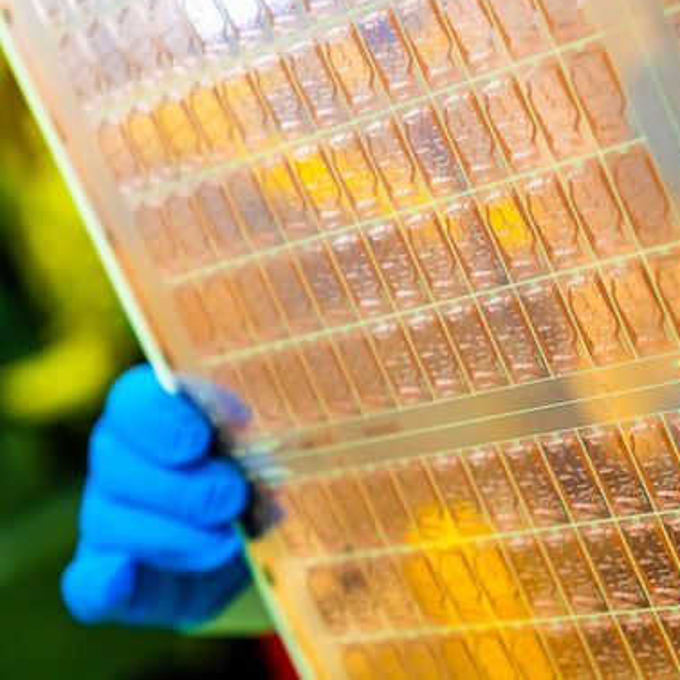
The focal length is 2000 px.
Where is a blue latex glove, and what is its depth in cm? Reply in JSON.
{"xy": [156, 514], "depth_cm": 74.1}
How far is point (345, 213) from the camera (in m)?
0.642
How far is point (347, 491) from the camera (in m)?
0.681
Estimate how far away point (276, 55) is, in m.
0.636
